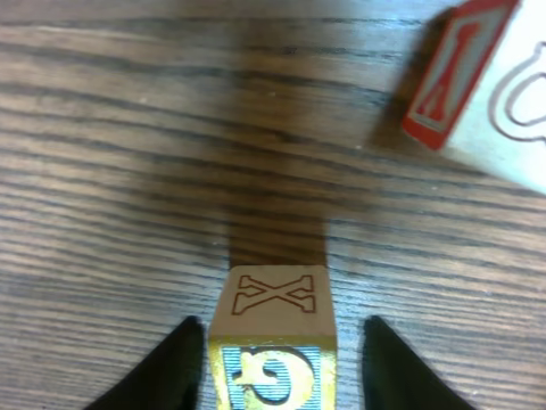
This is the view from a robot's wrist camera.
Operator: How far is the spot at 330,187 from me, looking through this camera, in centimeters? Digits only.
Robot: 10.0
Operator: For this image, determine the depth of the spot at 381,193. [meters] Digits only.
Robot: 0.100
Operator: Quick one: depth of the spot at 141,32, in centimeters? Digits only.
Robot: 8.9
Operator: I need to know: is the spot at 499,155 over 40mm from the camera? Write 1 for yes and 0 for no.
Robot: 1
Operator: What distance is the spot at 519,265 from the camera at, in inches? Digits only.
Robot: 4.1
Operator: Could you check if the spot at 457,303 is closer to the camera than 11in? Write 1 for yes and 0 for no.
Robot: 1
